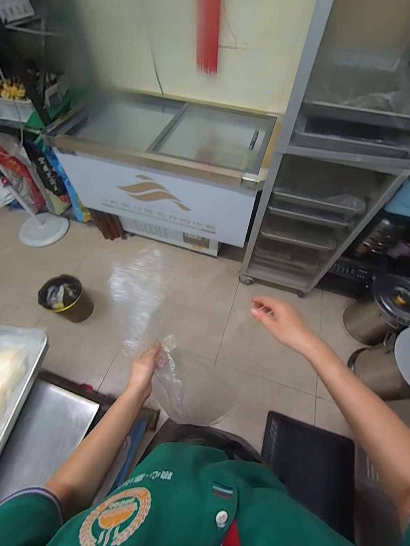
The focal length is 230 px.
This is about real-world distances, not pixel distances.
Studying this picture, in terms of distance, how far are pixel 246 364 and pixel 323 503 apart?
2.248ft

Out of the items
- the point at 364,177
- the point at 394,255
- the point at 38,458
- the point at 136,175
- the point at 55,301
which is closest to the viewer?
the point at 38,458

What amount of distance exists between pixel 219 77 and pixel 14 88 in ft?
3.646

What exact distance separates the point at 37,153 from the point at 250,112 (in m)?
1.418

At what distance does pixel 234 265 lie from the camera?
1.791 meters

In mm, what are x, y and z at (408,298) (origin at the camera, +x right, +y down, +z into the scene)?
(1062, 132, 1206)

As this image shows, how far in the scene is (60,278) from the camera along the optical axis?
4.655 ft

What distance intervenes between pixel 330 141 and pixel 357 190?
1.219ft

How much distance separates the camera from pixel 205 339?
1.454 meters

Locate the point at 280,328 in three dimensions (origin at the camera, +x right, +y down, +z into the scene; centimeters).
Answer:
(13.4, 9.9, 41.5)

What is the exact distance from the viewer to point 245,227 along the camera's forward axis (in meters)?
1.291

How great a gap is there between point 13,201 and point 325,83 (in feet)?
7.794

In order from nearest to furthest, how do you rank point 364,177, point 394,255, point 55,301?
point 364,177 < point 55,301 < point 394,255

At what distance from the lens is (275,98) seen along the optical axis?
1.287 m

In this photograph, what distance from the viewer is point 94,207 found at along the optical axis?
1643 mm

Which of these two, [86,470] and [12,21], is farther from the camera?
[12,21]

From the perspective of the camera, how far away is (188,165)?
3.555ft

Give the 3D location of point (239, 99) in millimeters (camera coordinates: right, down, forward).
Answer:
(205, -1020, 1360)

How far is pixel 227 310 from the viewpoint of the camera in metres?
1.583

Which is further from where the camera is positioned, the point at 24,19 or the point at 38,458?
the point at 24,19

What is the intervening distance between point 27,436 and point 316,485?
1286 millimetres

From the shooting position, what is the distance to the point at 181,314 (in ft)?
4.843

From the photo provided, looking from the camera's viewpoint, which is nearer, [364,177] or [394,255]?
[364,177]
